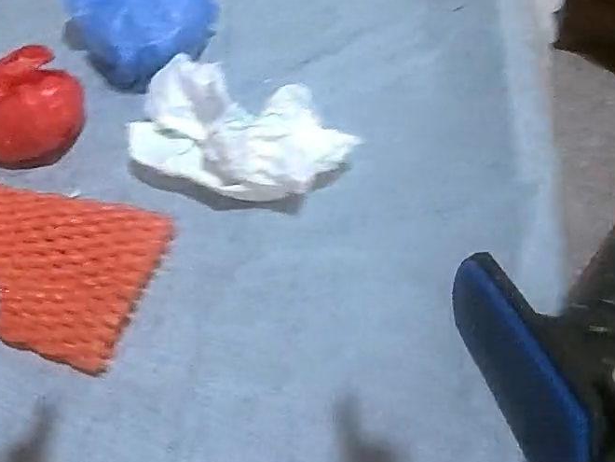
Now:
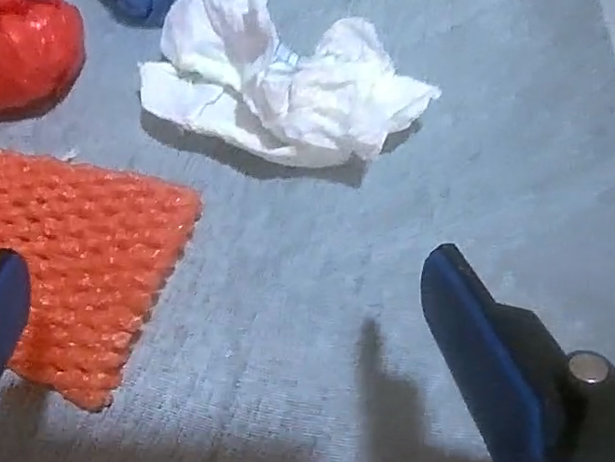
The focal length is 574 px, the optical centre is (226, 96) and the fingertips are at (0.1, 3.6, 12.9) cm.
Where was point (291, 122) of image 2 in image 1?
[241, 166]
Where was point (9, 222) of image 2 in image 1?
[30, 242]
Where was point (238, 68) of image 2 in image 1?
[202, 126]
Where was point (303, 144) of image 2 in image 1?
[250, 182]
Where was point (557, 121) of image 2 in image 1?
[461, 158]
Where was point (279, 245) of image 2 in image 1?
[234, 257]
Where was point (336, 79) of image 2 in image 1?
[276, 133]
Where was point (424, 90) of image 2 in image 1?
[346, 139]
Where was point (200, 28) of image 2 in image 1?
[175, 95]
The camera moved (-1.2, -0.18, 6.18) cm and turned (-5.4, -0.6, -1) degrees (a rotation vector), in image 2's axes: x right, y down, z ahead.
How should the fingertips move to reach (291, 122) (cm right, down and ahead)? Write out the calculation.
Match in image 1: (241, 166)
Lens distortion: small
With the camera's turn undone = (241, 166) rotated by (5.4, 0.6, 1) degrees = (246, 112)
Disparity in x = 246 − 291 = -45 px
Pixels from centre = 246 − 226 = 20 px
Depth = (focal length × move right − pixels from centre × move ahead) / disparity = (574 × (-1.2) − 20 × 6.18) / (-45) = (-688.8 − 123.6) / (-45) = -812.4 / (-45) = 18.1 cm
Right of the camera = (x − centre x) × depth / focal length = (291 − 226) × 18.1 / 574 = 2.0 cm
Down from the camera = (y − centre y) × depth / focal length = (122 − 96) × 18.1 / 574 = 0.8 cm
From the fingertips = (right, down, depth) − fingertips = (2.0, 0.8, 18.1) − (0.1, 3.6, 12.9) = (1.9, -2.8, 5.2) cm
Would closing now pinch that exact spot? no
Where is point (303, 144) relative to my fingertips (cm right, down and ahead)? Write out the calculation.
Match in image 1: (250, 182)
Lens distortion: small
With the camera's turn undone = (250, 182) rotated by (5.4, 0.6, 1) degrees = (255, 128)
Disparity in x = 255 − 303 = -48 px
Pixels from centre = 255 − 226 = 29 px
Depth = (focal length × move right − pixels from centre × move ahead) / disparity = (574 × (-1.2) − 29 × 6.18) / (-48) = (-688.8 − 179.22) / (-48) = -868.02 / (-48) = 18.1 cm
Right of the camera = (x − centre x) × depth / focal length = (303 − 226) × 18.1 / 574 = 2.4 cm
Down from the camera = (y − centre y) × depth / focal length = (144 − 96) × 18.1 / 574 = 1.5 cm
From the fingertips = (right, down, depth) − fingertips = (2.4, 1.5, 18.1) − (0.1, 3.6, 12.9) = (2.3, -2.1, 5.2) cm
Would closing now pinch that exact spot? no
